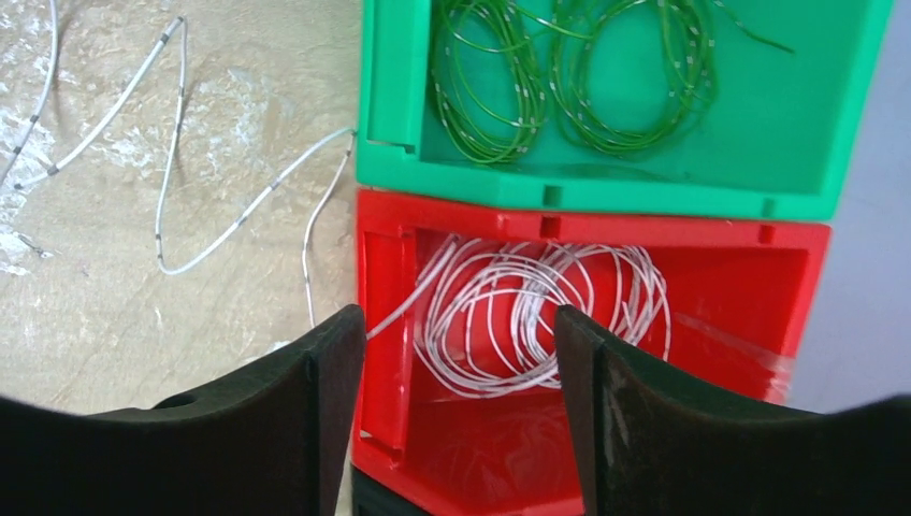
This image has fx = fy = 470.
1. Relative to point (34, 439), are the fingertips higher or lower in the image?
The fingertips are higher in the image.
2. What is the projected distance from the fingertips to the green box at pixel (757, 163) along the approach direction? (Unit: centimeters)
The green box at pixel (757, 163) is 7.9 cm ahead.
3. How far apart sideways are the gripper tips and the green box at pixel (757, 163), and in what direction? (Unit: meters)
Just about 0.130 m to the right.
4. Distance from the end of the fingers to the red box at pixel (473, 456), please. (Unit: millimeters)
My estimate: 86 mm.
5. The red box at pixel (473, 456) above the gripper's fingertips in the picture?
No.
